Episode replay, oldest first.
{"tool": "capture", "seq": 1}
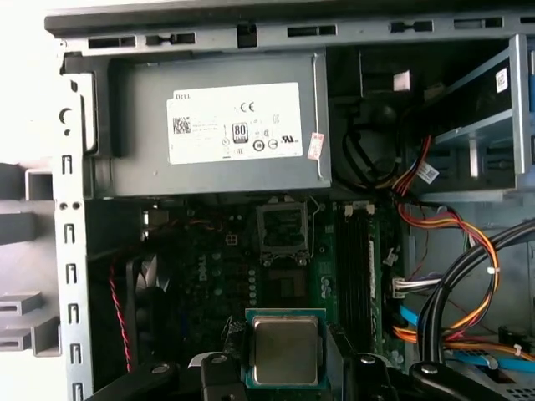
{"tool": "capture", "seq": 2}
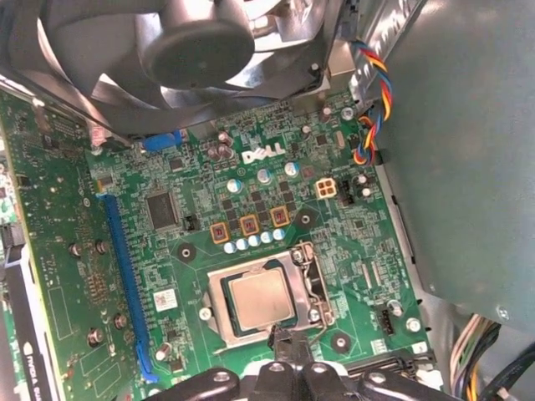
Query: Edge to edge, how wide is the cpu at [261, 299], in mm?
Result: About 33mm
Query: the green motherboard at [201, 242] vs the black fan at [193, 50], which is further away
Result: The green motherboard
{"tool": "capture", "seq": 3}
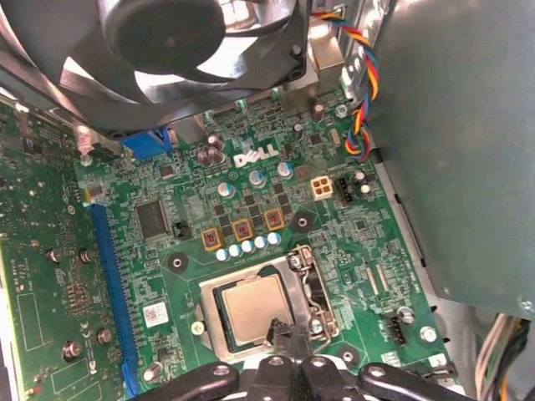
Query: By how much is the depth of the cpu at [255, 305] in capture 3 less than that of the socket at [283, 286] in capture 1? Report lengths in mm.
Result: 156mm
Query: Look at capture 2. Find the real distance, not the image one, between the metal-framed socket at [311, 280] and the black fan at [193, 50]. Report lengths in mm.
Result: About 141mm
